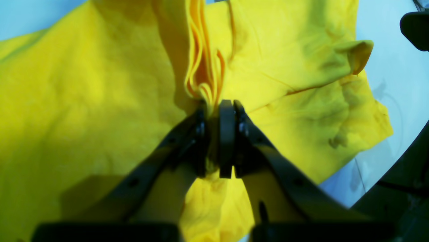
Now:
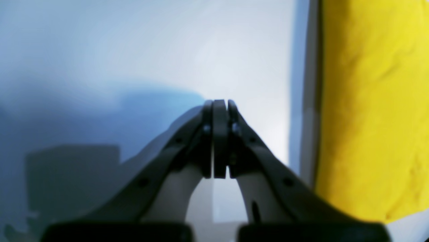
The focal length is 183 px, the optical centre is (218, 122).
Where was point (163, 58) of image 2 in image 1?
out of view
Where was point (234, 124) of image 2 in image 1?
on the gripper
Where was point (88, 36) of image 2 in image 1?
out of view
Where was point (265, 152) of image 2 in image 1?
on the gripper
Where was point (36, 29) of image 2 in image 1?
out of view
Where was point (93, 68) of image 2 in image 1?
out of view
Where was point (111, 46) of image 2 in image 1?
out of view
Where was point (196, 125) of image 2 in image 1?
on the gripper
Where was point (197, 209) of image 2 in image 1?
out of view
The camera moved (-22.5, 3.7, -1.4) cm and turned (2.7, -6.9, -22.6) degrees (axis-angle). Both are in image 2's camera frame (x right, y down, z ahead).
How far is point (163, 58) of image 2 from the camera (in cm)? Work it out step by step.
Same point in image 1: out of view, so can't triangulate
Estimated depth ≈ 11.6 cm
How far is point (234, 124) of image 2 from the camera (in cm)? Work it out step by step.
Same point in image 1: it moves with the camera, so can't triangulate
Estimated depth ≈ 9.6 cm
